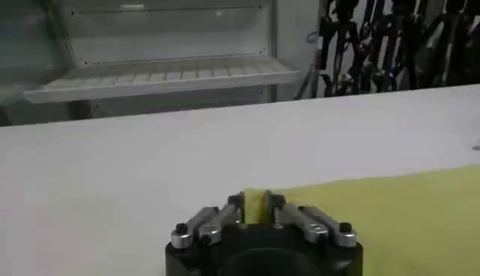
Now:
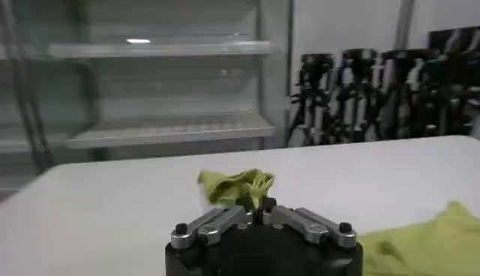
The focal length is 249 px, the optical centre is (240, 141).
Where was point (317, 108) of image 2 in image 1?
[347, 46]
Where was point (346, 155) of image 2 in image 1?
[430, 108]
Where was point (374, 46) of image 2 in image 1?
out of view
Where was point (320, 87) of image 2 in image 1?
[353, 19]
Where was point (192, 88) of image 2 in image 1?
[186, 22]
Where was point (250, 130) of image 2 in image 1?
[264, 75]
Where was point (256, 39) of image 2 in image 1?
out of view
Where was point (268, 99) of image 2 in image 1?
[285, 35]
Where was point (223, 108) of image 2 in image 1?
[227, 49]
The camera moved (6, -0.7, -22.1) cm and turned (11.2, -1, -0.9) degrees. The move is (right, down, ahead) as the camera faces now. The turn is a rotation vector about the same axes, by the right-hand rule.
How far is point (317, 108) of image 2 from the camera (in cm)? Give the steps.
In image 1: (347, 46)
Lens distortion: small
Without the rotation = (347, 46) rotated by (-11.2, 1, 0.9) degrees = (348, 100)
Parallax in x = 348 - 317 = 31 px
Pixels from centre = 348 - 240 = 108 px
Depth = (focal length × move right - pixels from centre × move ahead) / parallax = (249 × 6 - 108 × (-22.1)) / 31 = (1494 - (-2386.8)) / 31 = 3880.8 / 31 = 125.2 cm
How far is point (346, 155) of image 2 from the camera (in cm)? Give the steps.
In image 1: (430, 108)
Lens distortion: small
Without the rotation = (430, 108) rotated by (-11.2, 1, 0.9) degrees = (436, 160)
Parallax in x = 436 - 346 = 90 px
Pixels from centre = 436 - 240 = 196 px
Depth = (focal length × move right - pixels from centre × move ahead) / parallax = (249 × 6 - 196 × (-22.1)) / 90 = (1494 - (-4331.6)) / 90 = 5825.6 / 90 = 64.7 cm
